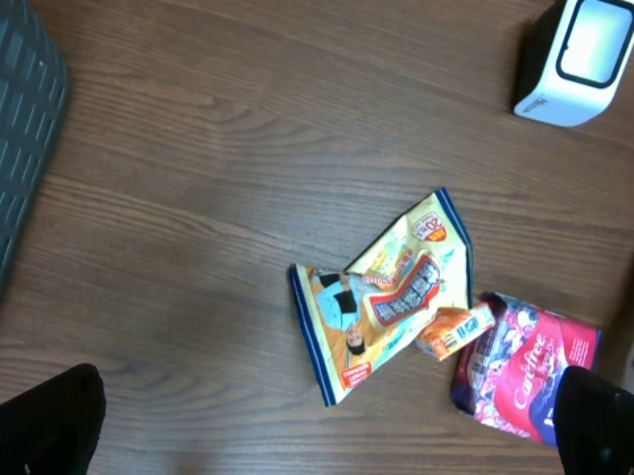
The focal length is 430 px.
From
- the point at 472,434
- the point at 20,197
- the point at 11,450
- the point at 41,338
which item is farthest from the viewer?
the point at 472,434

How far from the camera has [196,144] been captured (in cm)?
44.6

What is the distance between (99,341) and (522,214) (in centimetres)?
48.0

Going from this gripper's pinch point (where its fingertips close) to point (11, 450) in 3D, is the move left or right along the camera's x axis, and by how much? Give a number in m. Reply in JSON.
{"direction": "left", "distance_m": 0.051}

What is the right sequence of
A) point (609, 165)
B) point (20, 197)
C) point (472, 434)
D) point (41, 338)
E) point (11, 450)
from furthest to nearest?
point (609, 165) > point (472, 434) > point (41, 338) > point (20, 197) > point (11, 450)

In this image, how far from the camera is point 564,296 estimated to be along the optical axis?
1.653ft

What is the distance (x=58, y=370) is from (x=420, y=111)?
0.464 m

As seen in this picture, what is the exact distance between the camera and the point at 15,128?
0.338 metres

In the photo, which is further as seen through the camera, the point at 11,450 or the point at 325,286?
the point at 325,286

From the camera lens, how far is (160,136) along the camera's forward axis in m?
0.441

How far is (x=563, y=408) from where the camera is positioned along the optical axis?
89 mm

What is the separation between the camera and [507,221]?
1.629 feet

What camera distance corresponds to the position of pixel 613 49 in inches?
17.32

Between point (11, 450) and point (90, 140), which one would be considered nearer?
point (11, 450)

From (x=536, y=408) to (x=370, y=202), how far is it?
27.3cm

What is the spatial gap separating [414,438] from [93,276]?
0.378 m

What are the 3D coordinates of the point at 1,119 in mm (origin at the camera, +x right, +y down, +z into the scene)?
(-232, -87, 316)

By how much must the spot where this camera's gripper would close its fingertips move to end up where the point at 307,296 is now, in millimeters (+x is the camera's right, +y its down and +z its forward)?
(-10, 23, 322)

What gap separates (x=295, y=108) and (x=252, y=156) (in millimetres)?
70

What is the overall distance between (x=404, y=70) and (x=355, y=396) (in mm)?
367

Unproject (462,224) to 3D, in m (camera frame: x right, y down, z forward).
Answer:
(0.159, -0.014, 0.466)

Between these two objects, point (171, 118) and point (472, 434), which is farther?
point (472, 434)

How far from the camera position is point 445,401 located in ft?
1.561

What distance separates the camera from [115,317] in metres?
0.427

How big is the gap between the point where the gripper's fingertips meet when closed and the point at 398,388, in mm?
405

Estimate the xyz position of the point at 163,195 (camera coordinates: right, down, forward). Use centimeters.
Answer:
(-15.7, -4.2, 43.9)

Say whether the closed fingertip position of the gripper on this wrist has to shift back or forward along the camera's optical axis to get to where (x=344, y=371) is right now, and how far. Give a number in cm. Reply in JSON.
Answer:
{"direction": "forward", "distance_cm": 29.6}
